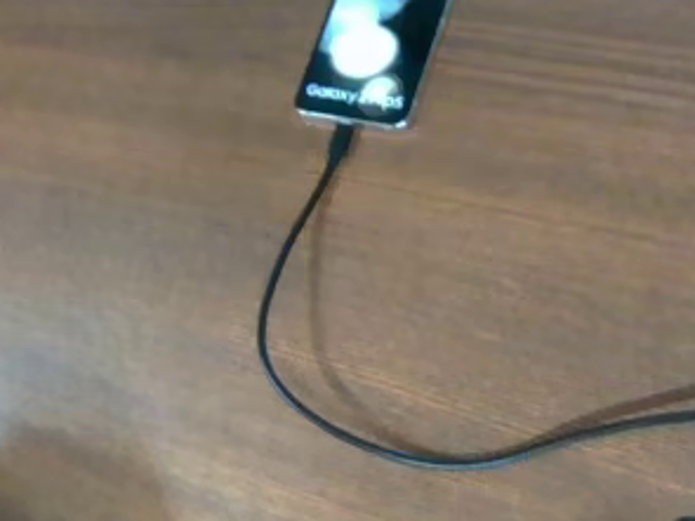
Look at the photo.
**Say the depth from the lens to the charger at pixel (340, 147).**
It's roughly 43.4 centimeters from the lens.

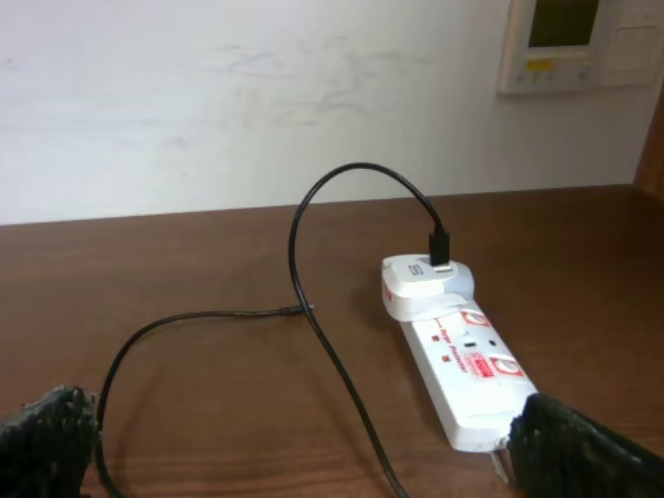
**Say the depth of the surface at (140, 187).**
It's roughly 58.7 centimeters from the lens.

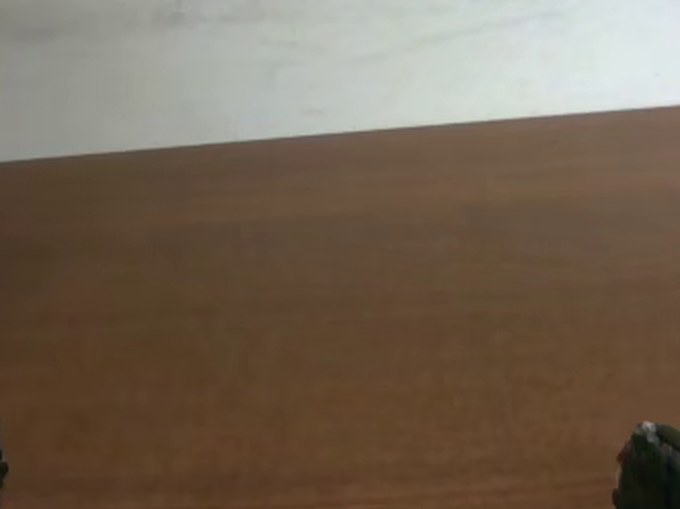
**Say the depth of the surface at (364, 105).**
It's roughly 60.9 centimeters from the lens.

